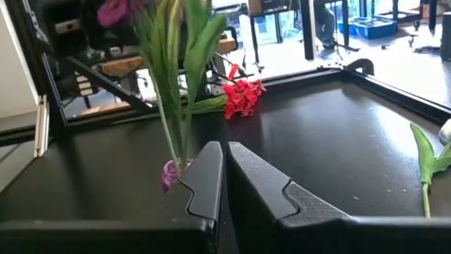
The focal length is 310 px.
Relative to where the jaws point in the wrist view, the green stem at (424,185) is 0.157 m down.
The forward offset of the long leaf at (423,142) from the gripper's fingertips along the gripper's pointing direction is 0.262 m.
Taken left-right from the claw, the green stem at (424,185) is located 0.255 m right.
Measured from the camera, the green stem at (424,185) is 0.360 m away.
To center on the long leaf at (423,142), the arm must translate right.
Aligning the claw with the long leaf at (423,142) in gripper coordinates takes 0.281 m right and 0.127 m down.
